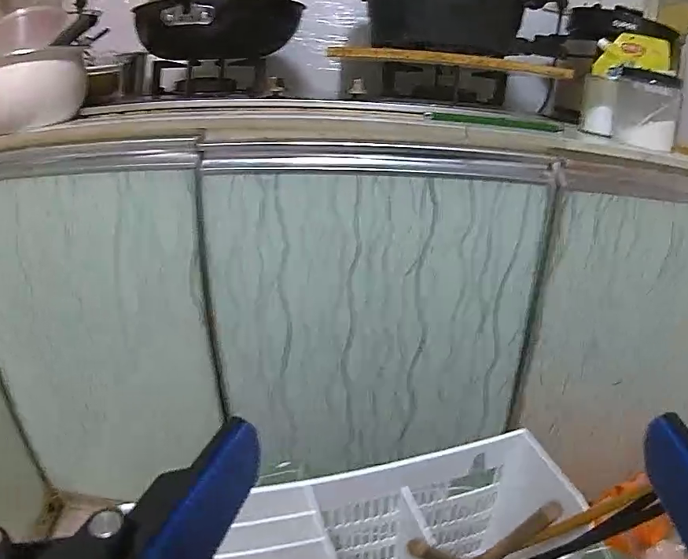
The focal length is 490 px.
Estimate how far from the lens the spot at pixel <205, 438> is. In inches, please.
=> 29.1 in
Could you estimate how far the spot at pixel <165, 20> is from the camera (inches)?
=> 25.7 in
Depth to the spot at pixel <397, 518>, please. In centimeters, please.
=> 26.9 cm
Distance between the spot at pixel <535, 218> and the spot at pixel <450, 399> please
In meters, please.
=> 0.302 m
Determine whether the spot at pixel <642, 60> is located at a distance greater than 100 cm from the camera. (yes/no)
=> No
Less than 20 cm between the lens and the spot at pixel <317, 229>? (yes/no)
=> No
